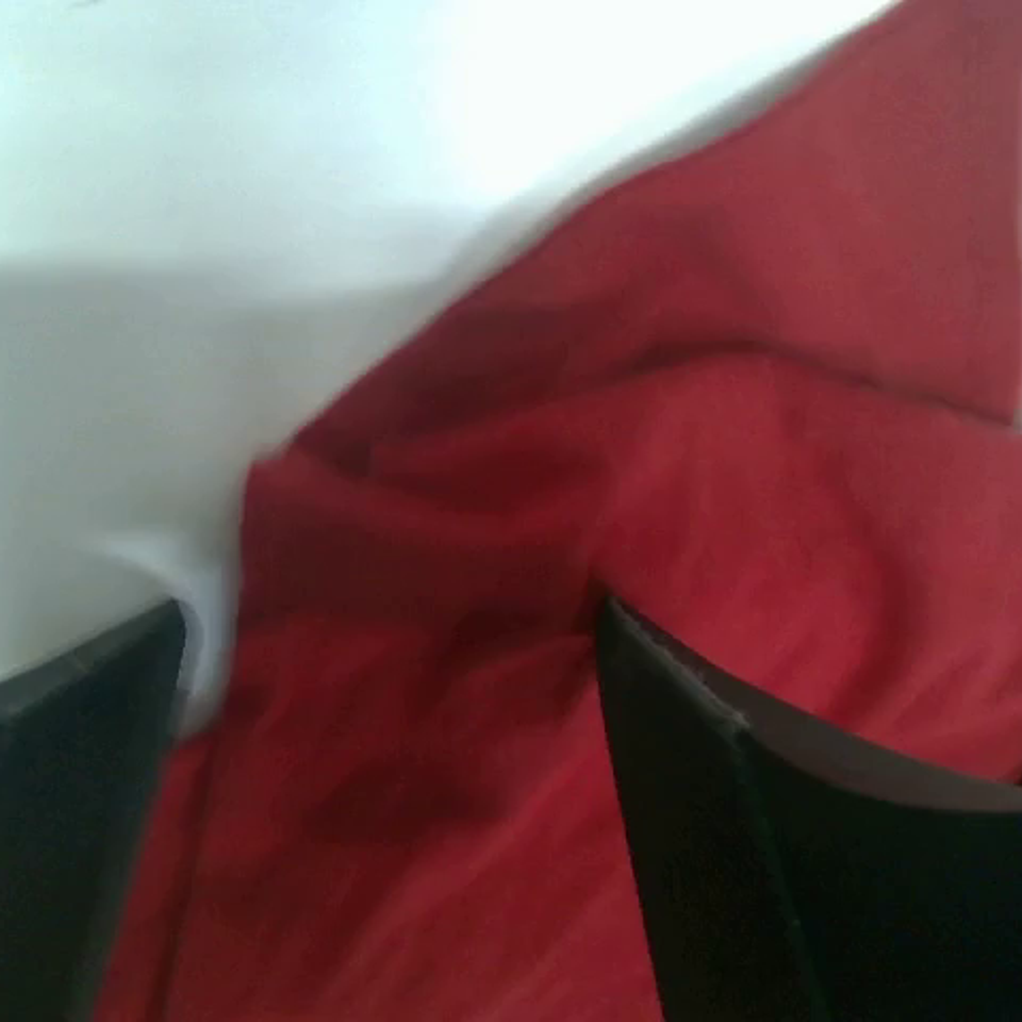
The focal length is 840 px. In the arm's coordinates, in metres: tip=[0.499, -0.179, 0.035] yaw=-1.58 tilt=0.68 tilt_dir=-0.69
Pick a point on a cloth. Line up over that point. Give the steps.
Cloth: at (633, 533)
Spot straight below the gripper: (383, 612)
Offset right in the image ≈ 0.047 m
Offset up in the image ≈ 0.010 m
Image right, in the arm's axes = (cos(yaw), sin(yaw)) = (cos(-1.58), sin(-1.58)) = (-0.009, -1.000)
Image up, in the arm's axes = (-sin(yaw), cos(yaw)) = (1.000, -0.009)
Move = offset right * image right + offset up * image up = 0.047 * (-0.009, -1.000) + 0.010 * (1.000, -0.009) = (0.010, -0.047) m
Goal = tip + move = (0.499, -0.179) + (0.010, -0.047) = (0.509, -0.226) m
Length of the move = sqrt(0.010^2 + (-0.047)^2) = 0.048 m
Lined up before moving (within 0.02 m)? 0.048 >= 0.02, so no
